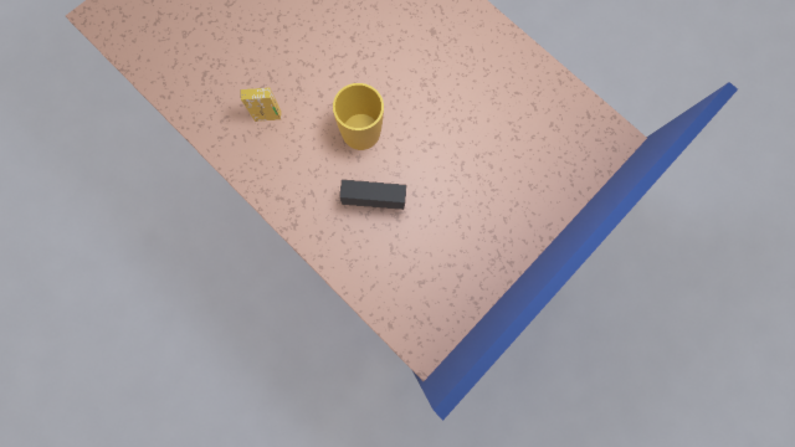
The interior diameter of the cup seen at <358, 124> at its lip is 9.0 cm.
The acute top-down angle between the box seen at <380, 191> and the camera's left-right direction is 4°.
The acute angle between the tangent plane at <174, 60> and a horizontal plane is 0°.
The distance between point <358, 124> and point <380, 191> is 18.2 cm.
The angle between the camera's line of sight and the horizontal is 78°.
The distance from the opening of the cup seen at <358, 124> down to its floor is 11.6 cm.
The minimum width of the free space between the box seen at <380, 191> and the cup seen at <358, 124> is 8.3 cm.
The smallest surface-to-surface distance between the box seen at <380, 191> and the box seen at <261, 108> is 20.8 cm.
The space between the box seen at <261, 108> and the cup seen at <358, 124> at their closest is 12.9 cm.
